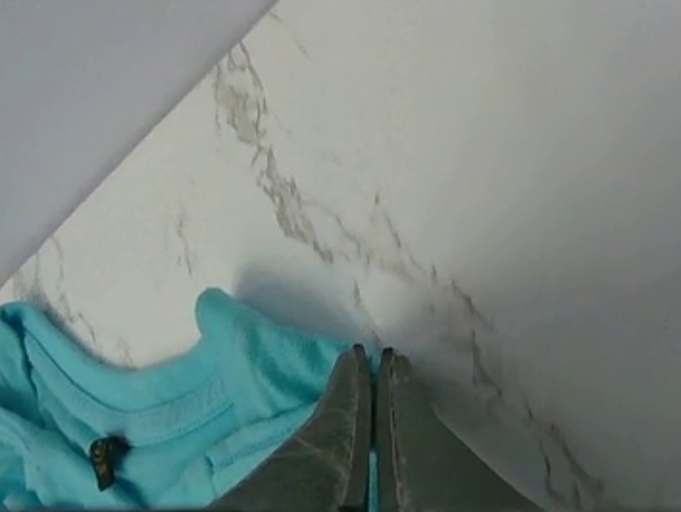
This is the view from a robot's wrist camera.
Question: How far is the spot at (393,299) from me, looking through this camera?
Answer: 15.5 cm

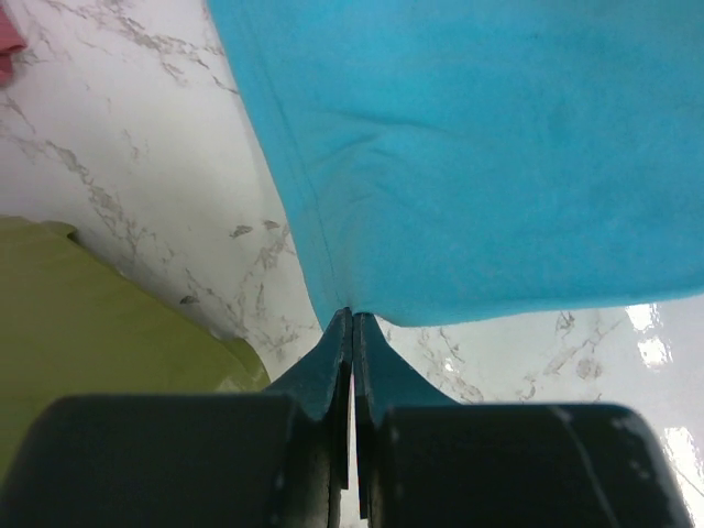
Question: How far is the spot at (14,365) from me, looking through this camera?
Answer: 16.9 cm

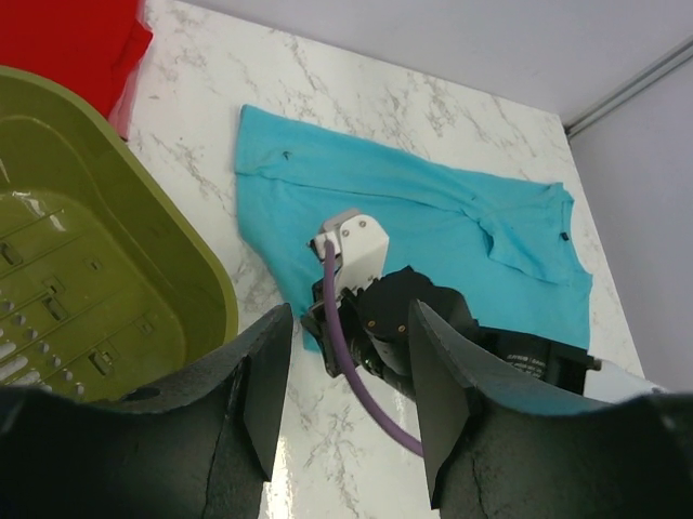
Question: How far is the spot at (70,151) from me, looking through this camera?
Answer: 34.4 cm

